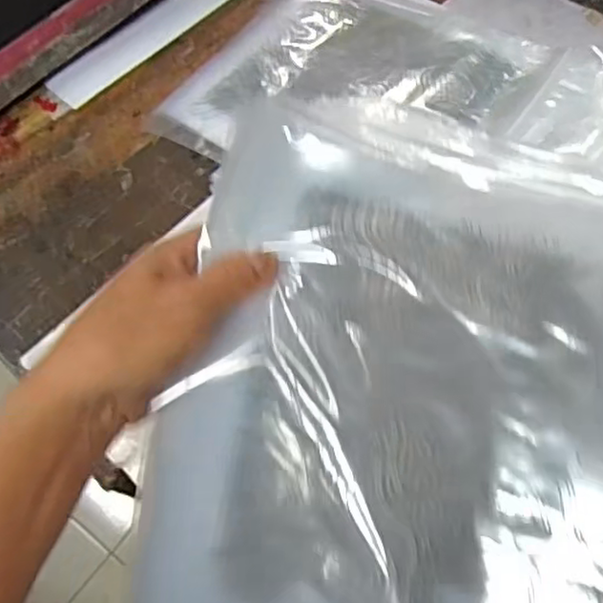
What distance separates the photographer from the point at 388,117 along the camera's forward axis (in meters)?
0.42

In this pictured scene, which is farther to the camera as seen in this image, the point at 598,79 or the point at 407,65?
the point at 407,65

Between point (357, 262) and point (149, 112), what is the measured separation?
0.52 m

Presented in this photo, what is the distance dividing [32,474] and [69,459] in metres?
0.02

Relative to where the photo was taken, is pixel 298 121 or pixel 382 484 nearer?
pixel 382 484

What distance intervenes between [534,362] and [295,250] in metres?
0.14

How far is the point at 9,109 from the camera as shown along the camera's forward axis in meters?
0.84

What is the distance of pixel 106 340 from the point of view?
12.08 inches

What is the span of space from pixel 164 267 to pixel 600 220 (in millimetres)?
226

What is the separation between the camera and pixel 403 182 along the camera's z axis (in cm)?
36.3

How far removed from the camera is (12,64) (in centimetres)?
82.4

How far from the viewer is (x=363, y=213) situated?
365 millimetres

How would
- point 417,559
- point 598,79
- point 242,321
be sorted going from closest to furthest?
point 417,559
point 242,321
point 598,79

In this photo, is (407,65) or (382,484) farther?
(407,65)

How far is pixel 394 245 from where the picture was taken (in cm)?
35.8

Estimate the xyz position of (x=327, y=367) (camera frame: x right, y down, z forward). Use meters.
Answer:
(0.015, 0.034, 0.328)

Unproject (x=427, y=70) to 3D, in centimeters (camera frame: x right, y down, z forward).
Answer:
(14.2, -25.6, 70.1)

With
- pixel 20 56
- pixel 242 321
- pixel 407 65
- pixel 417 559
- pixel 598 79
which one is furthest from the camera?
pixel 20 56

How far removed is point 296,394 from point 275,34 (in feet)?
2.02

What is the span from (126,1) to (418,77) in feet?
1.29

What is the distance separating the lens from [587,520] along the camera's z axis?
0.29m

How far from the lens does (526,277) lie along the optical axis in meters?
0.33

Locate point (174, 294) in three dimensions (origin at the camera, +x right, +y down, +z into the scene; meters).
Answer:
(-0.059, -0.003, 0.326)
